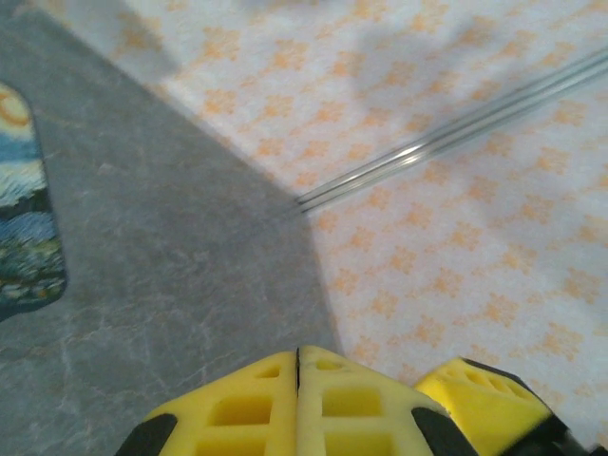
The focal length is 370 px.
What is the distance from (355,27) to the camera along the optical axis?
1.639ft

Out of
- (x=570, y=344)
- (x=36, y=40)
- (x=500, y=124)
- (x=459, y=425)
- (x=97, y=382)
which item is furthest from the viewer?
(x=500, y=124)

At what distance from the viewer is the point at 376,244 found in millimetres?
765

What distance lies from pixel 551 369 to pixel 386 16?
0.575 m

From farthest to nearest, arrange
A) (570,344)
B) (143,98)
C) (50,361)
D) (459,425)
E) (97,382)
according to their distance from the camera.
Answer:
(570,344), (143,98), (97,382), (50,361), (459,425)

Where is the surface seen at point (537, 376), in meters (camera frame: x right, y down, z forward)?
(0.371, 0.230, 0.577)

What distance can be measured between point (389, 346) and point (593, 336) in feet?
1.024

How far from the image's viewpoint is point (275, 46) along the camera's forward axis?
1.626 ft

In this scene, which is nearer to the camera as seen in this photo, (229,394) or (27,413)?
(229,394)

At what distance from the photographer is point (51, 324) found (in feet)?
0.827

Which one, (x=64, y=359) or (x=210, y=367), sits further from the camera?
(x=210, y=367)

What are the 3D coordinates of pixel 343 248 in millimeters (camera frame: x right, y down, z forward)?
(94, 42, 799)

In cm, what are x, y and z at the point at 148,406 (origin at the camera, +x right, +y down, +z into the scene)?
(-11.9, 14.0, 29.3)

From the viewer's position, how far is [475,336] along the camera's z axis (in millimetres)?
633

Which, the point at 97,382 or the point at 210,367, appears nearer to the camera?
the point at 97,382

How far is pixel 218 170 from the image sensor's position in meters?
0.545

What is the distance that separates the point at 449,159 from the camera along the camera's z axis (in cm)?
74.2

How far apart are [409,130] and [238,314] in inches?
19.63

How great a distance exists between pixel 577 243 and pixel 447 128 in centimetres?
30.1

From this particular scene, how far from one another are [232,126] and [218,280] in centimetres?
28.3

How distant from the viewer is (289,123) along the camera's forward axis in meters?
0.632

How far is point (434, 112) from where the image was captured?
695 millimetres

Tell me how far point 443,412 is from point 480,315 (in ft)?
2.156
